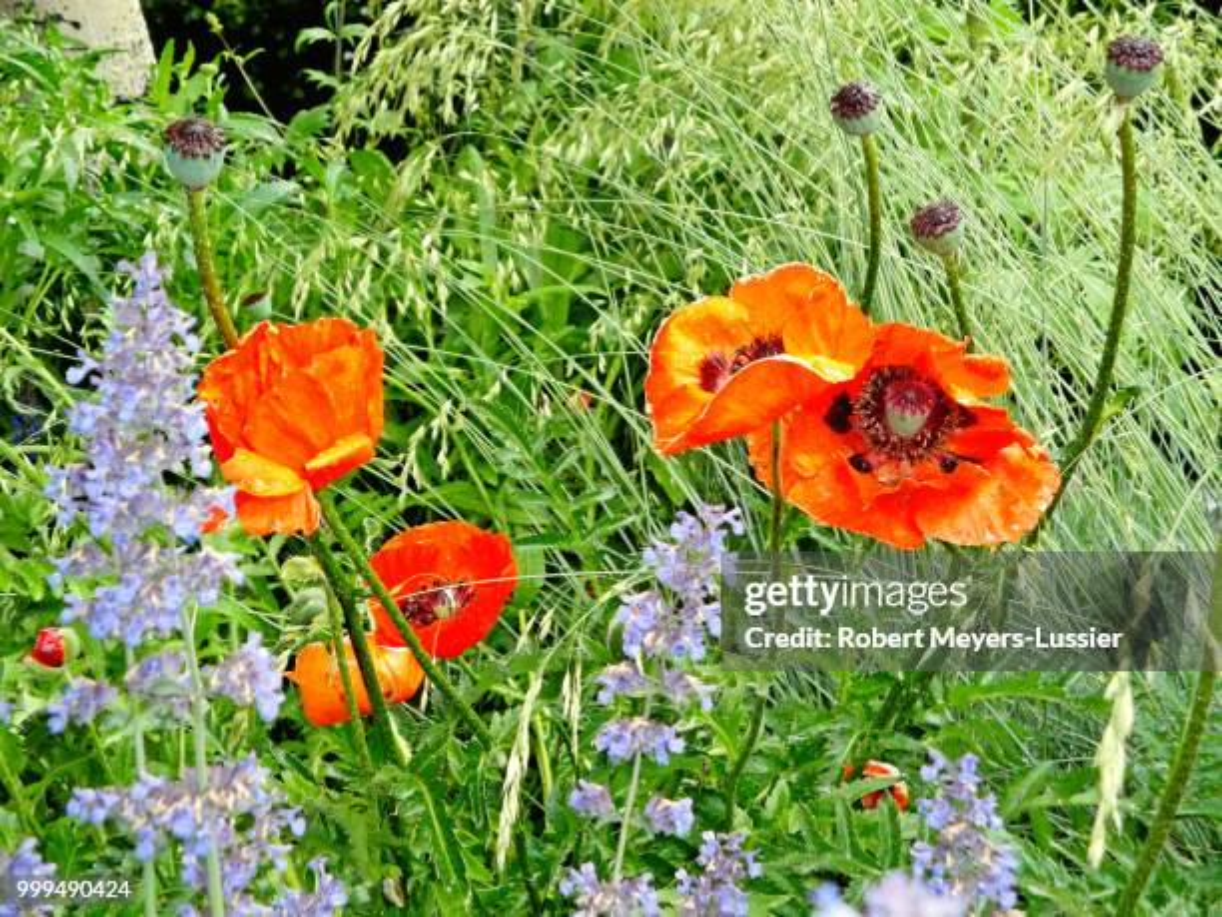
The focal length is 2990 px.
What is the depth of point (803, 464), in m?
1.213
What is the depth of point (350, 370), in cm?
117.4
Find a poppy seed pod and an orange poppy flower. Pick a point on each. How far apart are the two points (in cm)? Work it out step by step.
Poppy seed pod: at (194, 152), depth ≈ 113.0 cm
Orange poppy flower: at (915, 448), depth ≈ 124.7 cm
Offset in the image plane ≈ 30.5 cm
Depth offset = 124.7 - 113.0 = 11.7 cm
Straight-line distance = √(offset in the image plane² + depth offset²) = √(30.5² + 11.7²) = 32.7 cm
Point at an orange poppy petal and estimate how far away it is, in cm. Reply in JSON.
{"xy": [747, 402], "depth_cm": 117.4}
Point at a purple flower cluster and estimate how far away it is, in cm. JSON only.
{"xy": [138, 474], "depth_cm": 93.0}
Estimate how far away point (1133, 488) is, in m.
1.692
